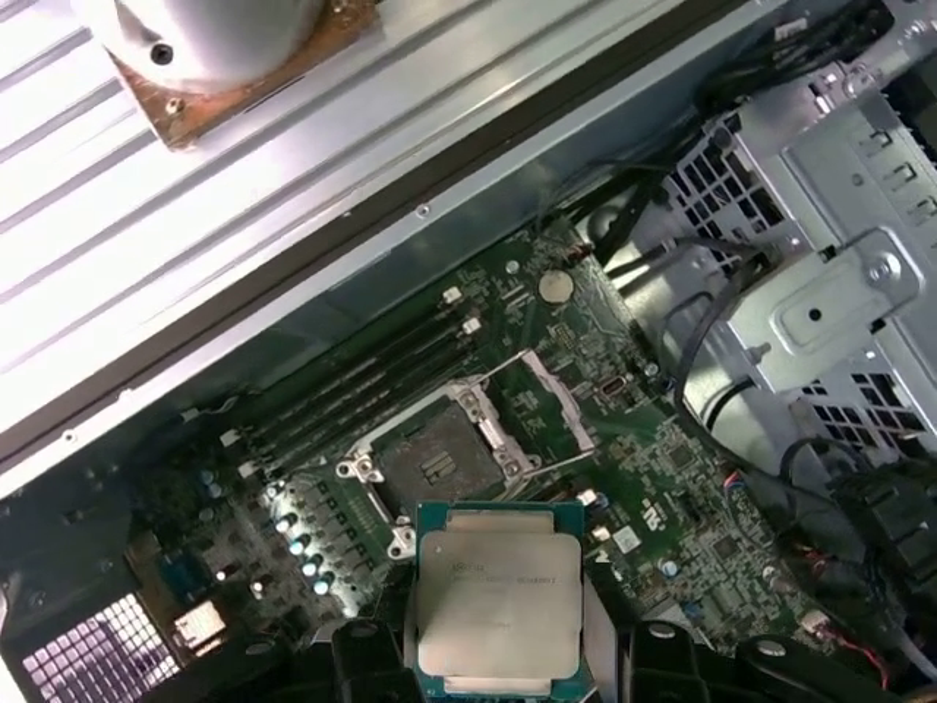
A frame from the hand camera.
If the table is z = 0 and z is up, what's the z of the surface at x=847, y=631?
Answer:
0.023 metres
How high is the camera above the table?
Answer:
0.356 metres
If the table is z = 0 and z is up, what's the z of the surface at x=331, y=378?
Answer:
0.020 metres
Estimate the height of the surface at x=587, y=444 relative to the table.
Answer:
0.018 metres
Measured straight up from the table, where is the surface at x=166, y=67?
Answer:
0.032 metres
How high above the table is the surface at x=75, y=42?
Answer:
0.000 metres
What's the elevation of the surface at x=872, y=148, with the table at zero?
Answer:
0.097 metres
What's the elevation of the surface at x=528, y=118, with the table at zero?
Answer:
0.168 metres
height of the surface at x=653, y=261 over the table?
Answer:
0.000 metres
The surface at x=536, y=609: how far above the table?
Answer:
0.203 metres
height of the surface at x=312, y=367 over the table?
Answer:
0.020 metres
